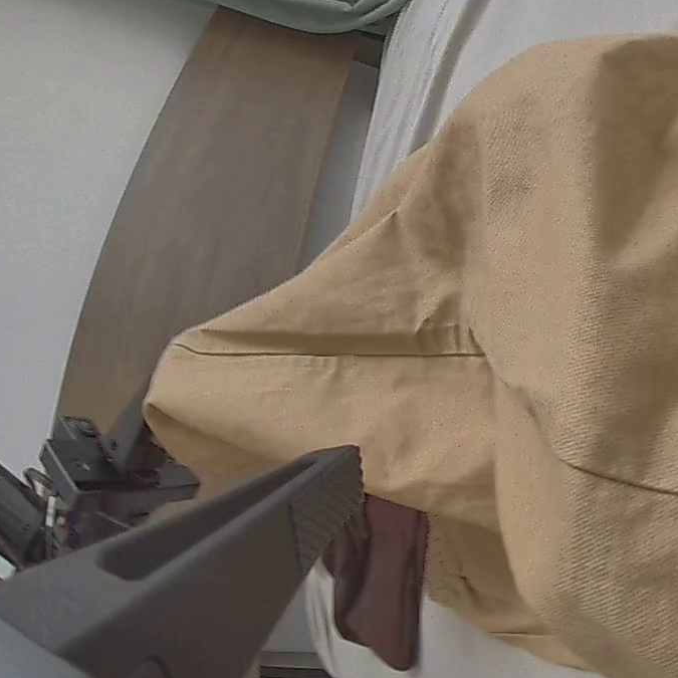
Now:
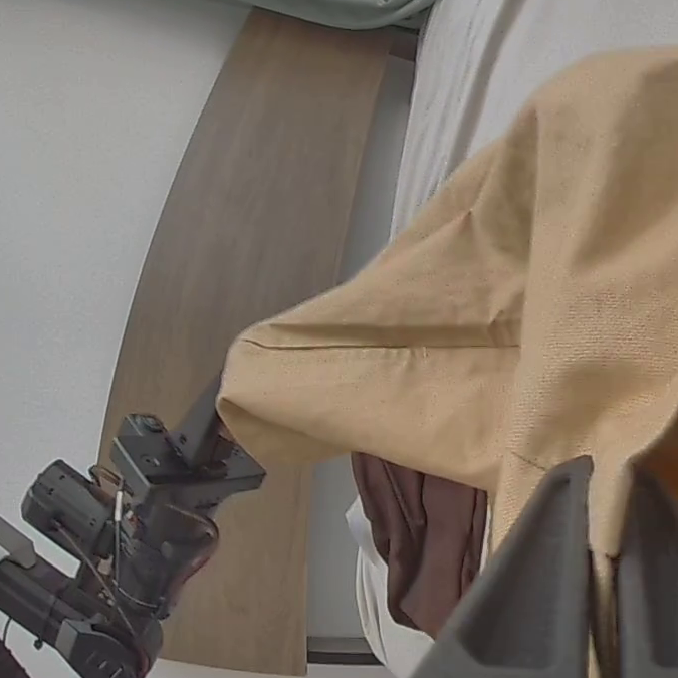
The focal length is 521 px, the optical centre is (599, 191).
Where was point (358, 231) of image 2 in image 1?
[313, 239]
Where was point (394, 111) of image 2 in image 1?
[355, 118]
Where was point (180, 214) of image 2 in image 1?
[135, 214]
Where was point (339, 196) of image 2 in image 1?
[297, 202]
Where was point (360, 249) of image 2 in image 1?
[316, 257]
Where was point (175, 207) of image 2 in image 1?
[130, 207]
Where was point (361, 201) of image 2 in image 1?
[319, 208]
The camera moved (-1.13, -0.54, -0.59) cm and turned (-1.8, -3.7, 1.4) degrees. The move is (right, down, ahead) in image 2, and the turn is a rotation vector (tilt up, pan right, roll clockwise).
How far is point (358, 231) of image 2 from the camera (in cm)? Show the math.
Match in image 1: (313, 239)
Lens distortion: too large to triangulate
Depth by eye ≈ 109.2 cm
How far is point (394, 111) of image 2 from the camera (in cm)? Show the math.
Match in image 1: (355, 118)
Lens distortion: too large to triangulate
Depth by eye ≈ 131.4 cm
